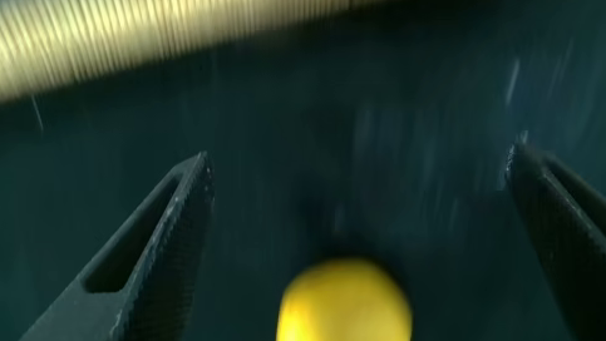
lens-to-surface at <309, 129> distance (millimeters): 214
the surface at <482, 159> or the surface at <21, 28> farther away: surface at <482, 159>
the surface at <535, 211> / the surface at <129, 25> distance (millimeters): 179
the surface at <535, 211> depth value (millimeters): 99
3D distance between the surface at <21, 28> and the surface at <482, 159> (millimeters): 225
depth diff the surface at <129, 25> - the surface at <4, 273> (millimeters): -40
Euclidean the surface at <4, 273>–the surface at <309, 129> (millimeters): 182
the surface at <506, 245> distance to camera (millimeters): 224
